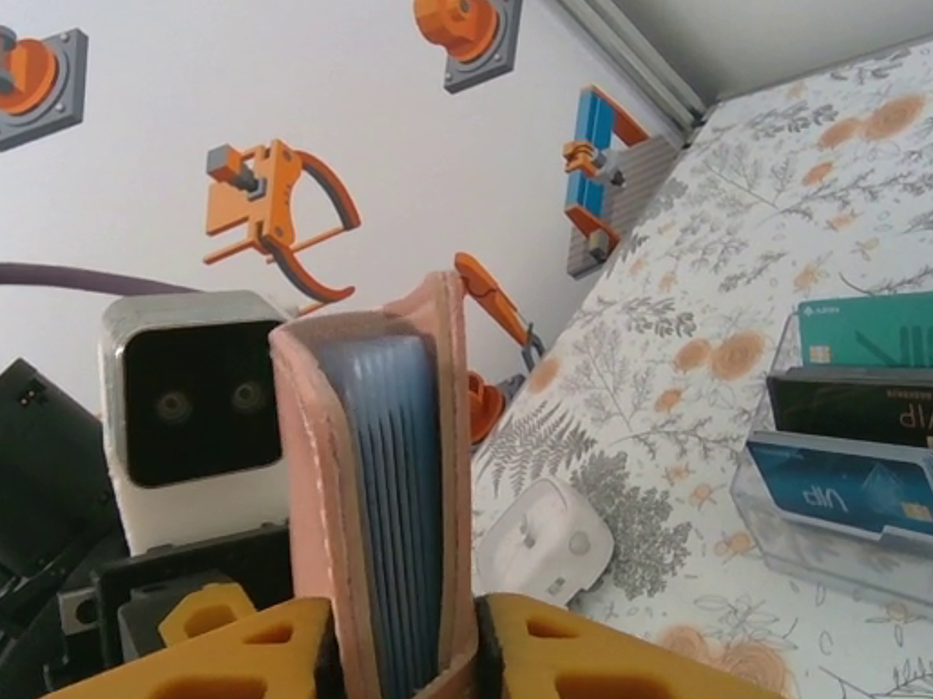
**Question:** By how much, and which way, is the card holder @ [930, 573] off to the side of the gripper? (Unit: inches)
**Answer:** right: 8.8 in

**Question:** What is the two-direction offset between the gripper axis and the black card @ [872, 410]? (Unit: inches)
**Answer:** right: 8.0 in; down: 3.2 in

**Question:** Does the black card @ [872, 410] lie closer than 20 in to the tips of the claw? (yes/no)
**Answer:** yes

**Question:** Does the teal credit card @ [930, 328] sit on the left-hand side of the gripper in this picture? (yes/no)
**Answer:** no

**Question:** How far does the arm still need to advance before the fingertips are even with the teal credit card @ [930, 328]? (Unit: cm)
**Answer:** 21.0 cm

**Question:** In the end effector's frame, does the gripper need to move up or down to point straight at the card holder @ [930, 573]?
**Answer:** down

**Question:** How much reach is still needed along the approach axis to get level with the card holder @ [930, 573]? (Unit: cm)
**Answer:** 16.5 cm

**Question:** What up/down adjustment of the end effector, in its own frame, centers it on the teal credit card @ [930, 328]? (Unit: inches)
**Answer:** down: 1.8 in

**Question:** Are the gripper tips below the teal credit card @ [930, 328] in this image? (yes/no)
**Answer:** yes

